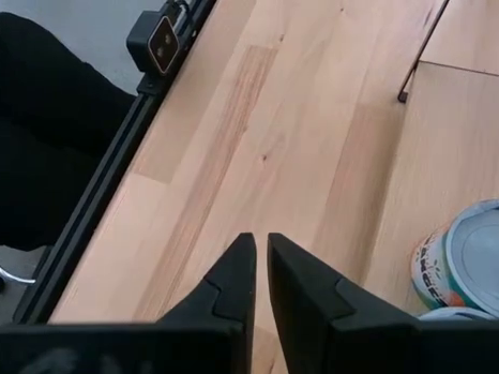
How far is the can located at (493, 263) beyond where the jaws currently end, along the gripper axis?
Counting only the direction the gripper points, the can located at (493, 263) is ahead of the jaw tips by 6.1 cm.
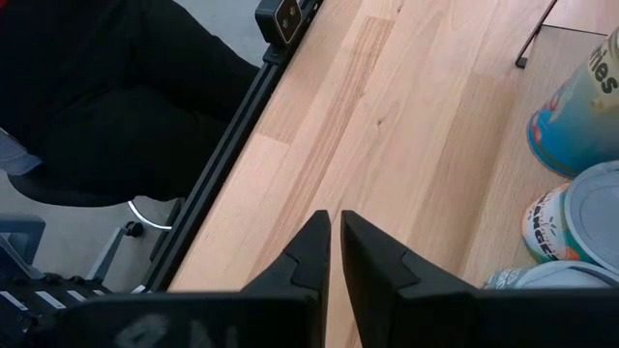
How far is the can located at (573, 129) beyond where the jaws currently end, along the gripper axis?
Counting only the direction the gripper points, the can located at (573, 129) is ahead of the jaw tips by 9.7 cm.
